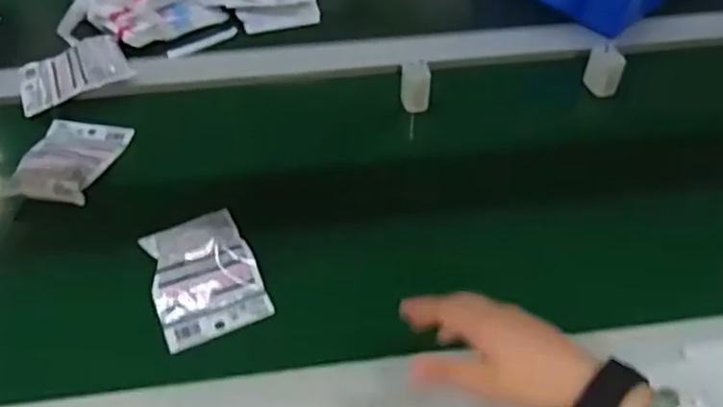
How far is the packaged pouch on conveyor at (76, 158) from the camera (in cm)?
73.4
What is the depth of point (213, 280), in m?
0.63
